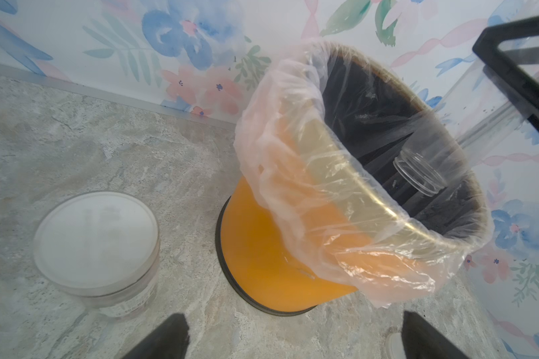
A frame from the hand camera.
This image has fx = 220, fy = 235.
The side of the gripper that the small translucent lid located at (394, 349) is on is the right.
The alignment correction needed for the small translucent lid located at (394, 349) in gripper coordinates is 17.7 cm right and 32.7 cm down.
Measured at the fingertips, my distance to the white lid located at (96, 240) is 13.8 cm.
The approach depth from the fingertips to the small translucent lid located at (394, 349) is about 17.9 cm.
